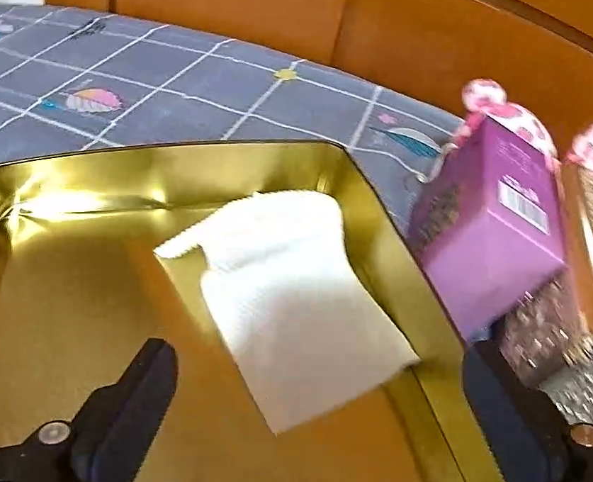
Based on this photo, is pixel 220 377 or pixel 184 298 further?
pixel 184 298

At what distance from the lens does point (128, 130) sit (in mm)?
368

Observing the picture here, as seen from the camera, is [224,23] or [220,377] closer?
[220,377]

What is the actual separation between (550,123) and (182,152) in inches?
18.37

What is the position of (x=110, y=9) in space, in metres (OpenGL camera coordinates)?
(-0.316, 0.380, -0.603)

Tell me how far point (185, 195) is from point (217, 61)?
0.831ft

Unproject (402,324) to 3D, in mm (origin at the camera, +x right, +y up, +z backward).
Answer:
(62, -50, -250)

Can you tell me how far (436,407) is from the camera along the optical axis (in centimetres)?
22.2

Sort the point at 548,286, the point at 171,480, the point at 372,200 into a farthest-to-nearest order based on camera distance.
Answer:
the point at 372,200 > the point at 548,286 > the point at 171,480

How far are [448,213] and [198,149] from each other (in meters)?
0.170

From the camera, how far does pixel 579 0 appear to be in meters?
0.371

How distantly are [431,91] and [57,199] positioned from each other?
1.500 ft

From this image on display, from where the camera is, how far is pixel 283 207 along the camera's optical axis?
10.51 inches

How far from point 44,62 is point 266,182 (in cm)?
36.0

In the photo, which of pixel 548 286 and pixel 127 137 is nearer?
pixel 548 286

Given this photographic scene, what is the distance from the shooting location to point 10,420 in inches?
7.25

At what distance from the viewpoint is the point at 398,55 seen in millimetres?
511

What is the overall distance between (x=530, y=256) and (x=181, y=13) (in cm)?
58.2

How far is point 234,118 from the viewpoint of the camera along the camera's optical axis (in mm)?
404

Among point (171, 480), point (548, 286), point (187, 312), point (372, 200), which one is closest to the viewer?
point (171, 480)

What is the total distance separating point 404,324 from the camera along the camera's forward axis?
0.814 ft

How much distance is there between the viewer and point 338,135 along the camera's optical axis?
1.346ft

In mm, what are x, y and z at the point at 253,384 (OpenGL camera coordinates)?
(-24, -77, -226)
